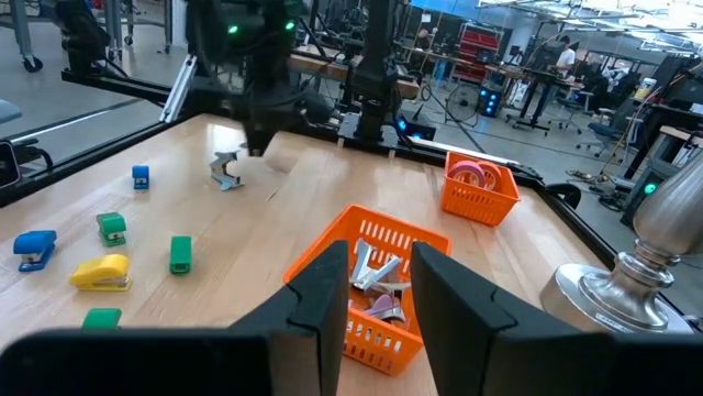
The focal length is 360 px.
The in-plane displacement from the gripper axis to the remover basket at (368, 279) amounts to 1 cm to the right and 14 cm down.
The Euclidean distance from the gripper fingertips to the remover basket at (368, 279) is 24 cm.
